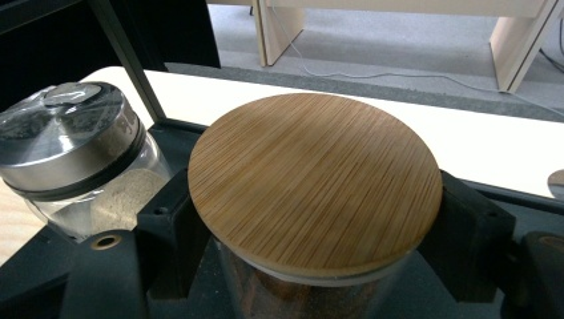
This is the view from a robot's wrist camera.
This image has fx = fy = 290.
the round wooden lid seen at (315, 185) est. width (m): 0.05
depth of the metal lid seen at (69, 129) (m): 0.11
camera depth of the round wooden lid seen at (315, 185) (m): 0.06
